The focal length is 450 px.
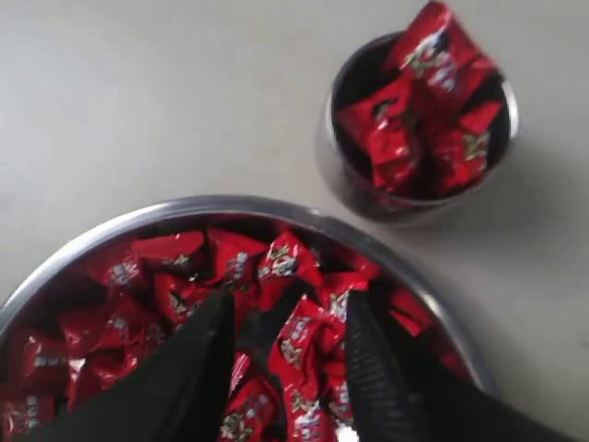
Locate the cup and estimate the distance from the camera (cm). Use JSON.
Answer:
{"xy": [368, 197], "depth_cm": 16.8}

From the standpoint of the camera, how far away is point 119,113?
24.7 centimetres

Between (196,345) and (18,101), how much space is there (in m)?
0.226

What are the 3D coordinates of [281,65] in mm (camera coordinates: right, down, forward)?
(-7, -73, 247)

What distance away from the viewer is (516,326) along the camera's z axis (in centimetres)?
22.0

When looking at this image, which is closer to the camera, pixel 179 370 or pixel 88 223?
pixel 179 370

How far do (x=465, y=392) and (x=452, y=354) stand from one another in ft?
0.422

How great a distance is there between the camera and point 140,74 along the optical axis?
0.821ft

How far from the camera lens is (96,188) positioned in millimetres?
241

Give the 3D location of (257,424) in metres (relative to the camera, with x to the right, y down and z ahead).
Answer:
(-0.016, 0.100, 0.205)

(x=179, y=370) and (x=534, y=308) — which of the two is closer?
(x=179, y=370)

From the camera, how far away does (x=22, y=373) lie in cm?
20.2

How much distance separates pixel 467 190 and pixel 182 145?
149 mm

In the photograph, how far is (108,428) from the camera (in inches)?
2.38

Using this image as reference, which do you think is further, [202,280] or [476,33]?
[476,33]

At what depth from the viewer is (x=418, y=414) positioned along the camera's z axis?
0.214 ft

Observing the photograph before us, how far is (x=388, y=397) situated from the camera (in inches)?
3.08

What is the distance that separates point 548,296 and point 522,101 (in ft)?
0.325
